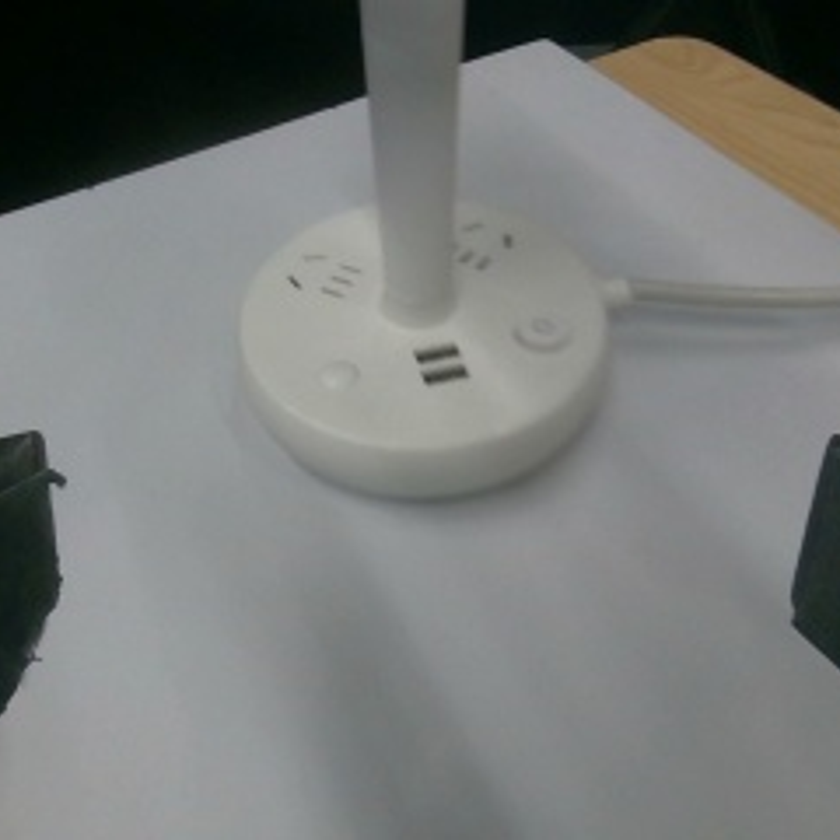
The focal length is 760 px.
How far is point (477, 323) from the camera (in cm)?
23.1
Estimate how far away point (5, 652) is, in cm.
7.7
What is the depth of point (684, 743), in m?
0.18
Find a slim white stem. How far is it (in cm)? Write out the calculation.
Position in the image: (414, 159)
Edges: (376, 162), (456, 162)
Span in the image = 456 - 376 = 80 px
True span ≈ 2.1 cm
Distance = focal length × true span / span in the image = 760 × 2.1 / 80 = 19.9 cm
